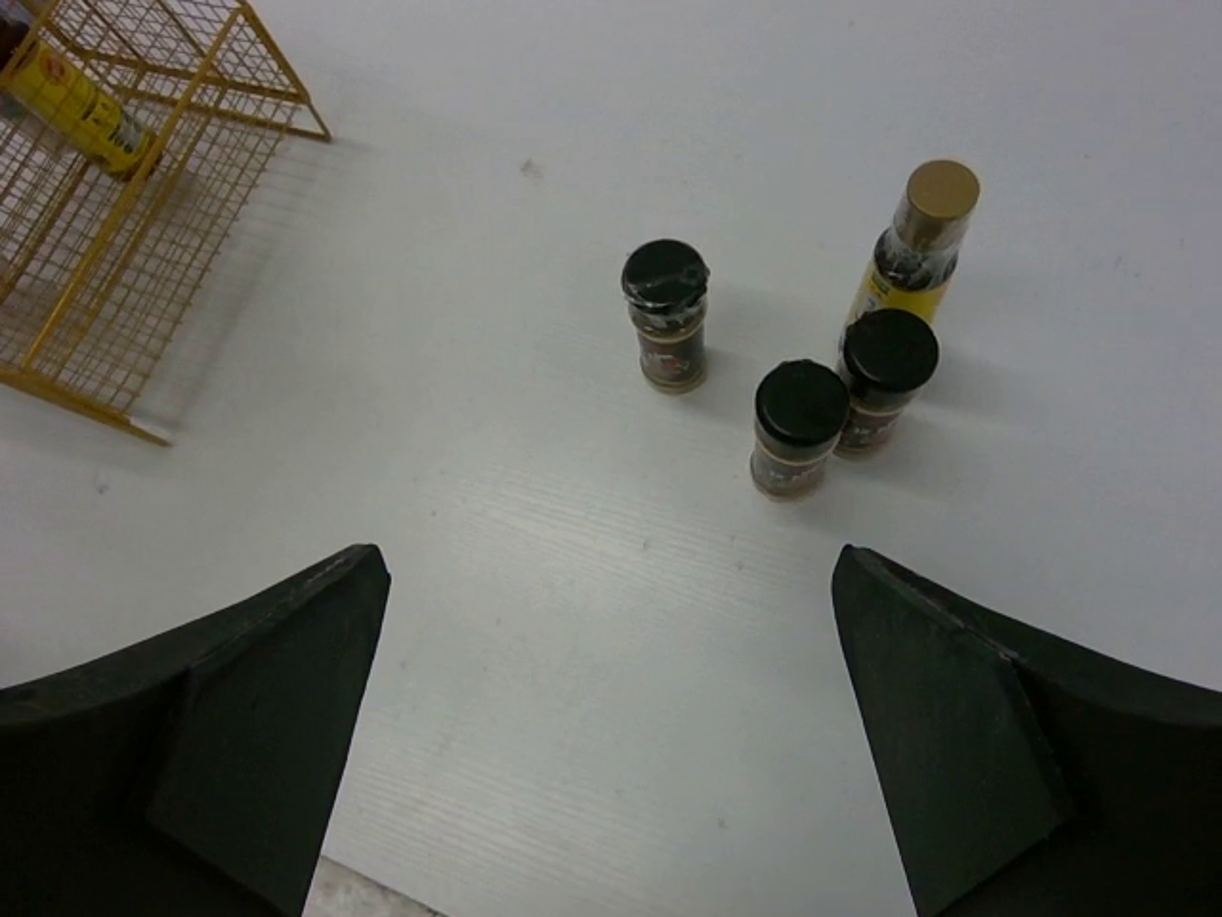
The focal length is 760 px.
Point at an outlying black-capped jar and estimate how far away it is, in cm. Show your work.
Position in the image: (663, 281)
Opposite edges: (631, 314), (704, 317)
Size in the image = √((704 - 631)² + (317 - 314)²) = 73 px
Physical size ≈ 3.7 cm
Depth = focal length · physical size / size in the image = 760 · 3.7 / 73 = 38.5 cm
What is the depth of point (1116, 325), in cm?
42.3
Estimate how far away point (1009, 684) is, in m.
0.081
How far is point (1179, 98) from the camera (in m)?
0.462
